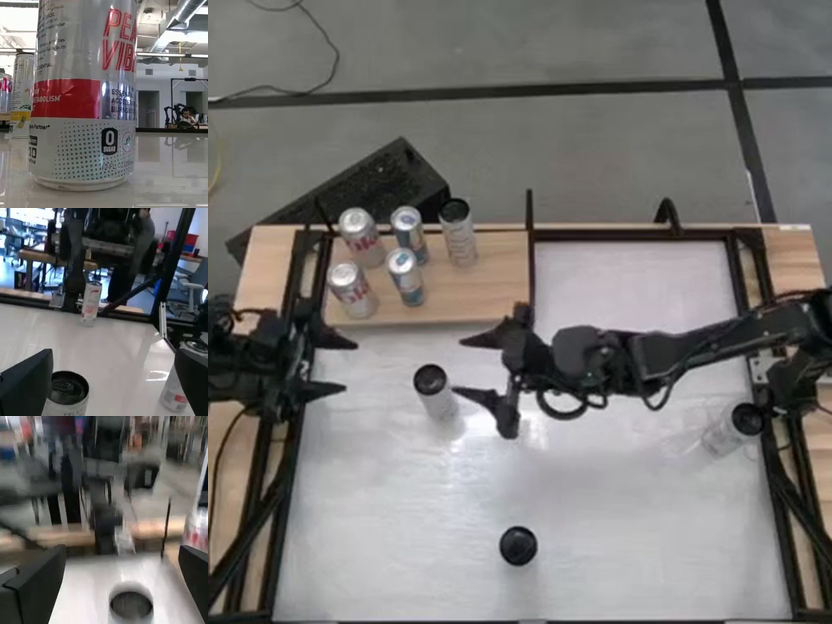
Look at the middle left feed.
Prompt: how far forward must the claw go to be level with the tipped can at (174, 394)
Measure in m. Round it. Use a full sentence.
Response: To be level with the tipped can at (174, 394), the gripper must still advance 0.26 meters.

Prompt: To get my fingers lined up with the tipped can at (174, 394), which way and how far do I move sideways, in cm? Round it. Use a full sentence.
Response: The horizontal offset in the image from the tool tip to the tipped can at (174, 394) is 16 centimeters right.

